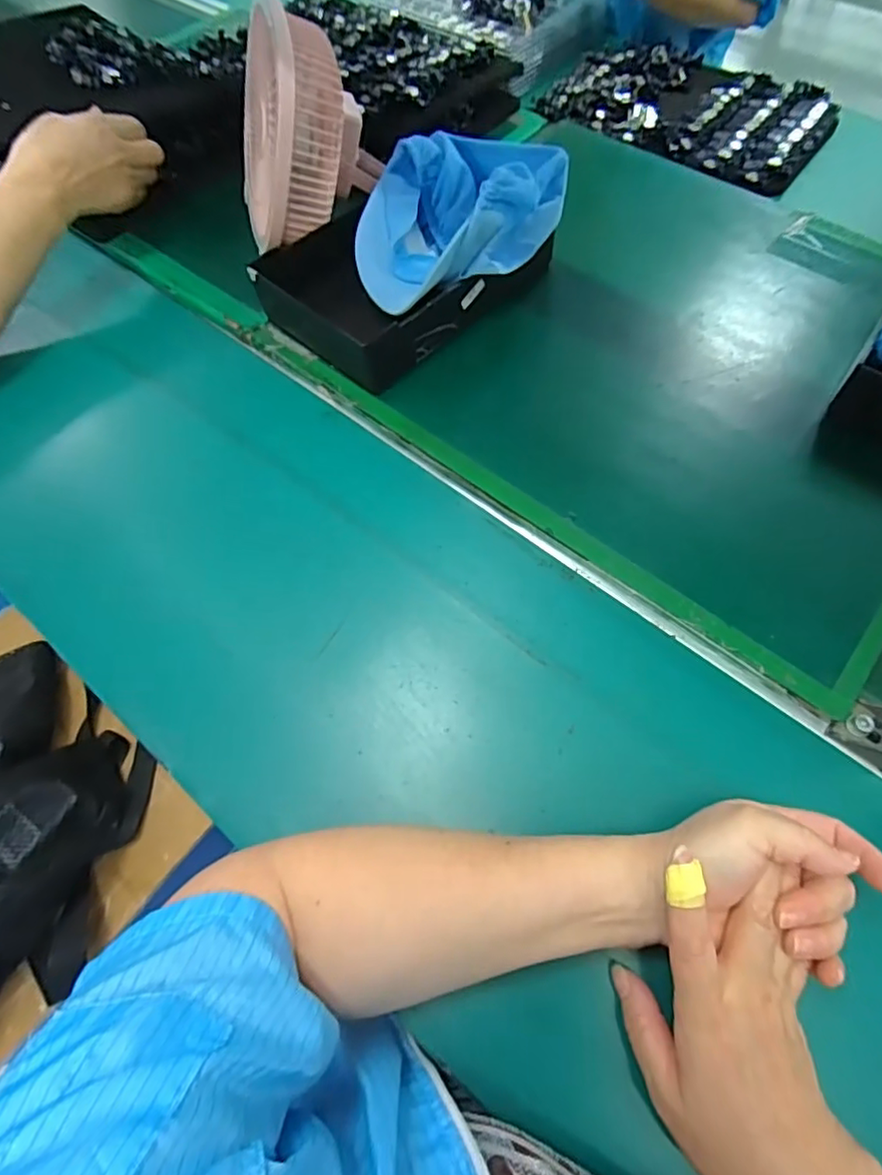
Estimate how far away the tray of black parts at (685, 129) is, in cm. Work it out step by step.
Edges: (576, 67), (819, 152)
Actual span: about 32.4 cm
Apparent span = sqrt((819 - 576)^2 + (152 - 67)^2) = 257 px
Focal length: about 580 px
Distance from the camera = focal length * actual span / apparent span = 580 * 32.4 / 257 = 73.1 cm
